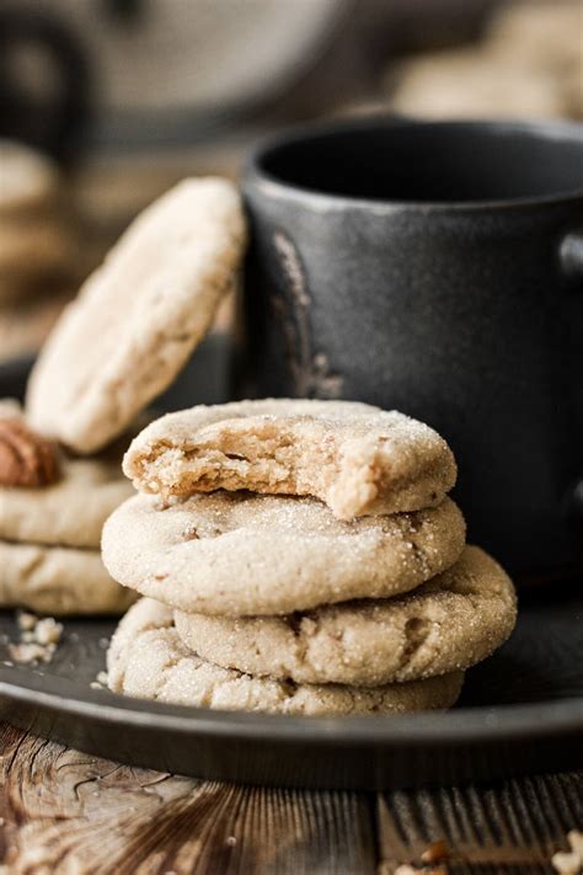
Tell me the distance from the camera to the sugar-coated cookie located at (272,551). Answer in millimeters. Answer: 343 millimeters.
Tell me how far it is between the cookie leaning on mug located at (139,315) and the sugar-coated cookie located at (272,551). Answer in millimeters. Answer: 100 millimeters.
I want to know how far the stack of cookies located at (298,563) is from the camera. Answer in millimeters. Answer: 341 millimeters.
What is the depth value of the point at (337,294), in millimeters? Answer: 424 millimeters.
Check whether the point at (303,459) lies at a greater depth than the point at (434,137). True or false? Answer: False.
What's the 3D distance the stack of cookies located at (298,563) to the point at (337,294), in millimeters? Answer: 100 millimeters.
